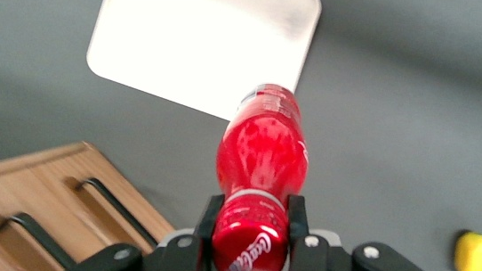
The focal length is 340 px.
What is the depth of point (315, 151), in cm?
62.4
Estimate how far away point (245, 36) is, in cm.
62.0
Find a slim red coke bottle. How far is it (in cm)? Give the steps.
Position in the image: (262, 161)
Endpoints: (219, 183), (300, 187)
Apparent size = √((300 − 219)² + (187 − 183)²) = 81 px
Real size ≈ 3.8 cm
Depth = focal length × real size ÷ apparent size = 340 × 3.8 ÷ 81 = 16.0 cm
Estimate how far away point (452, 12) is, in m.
0.604
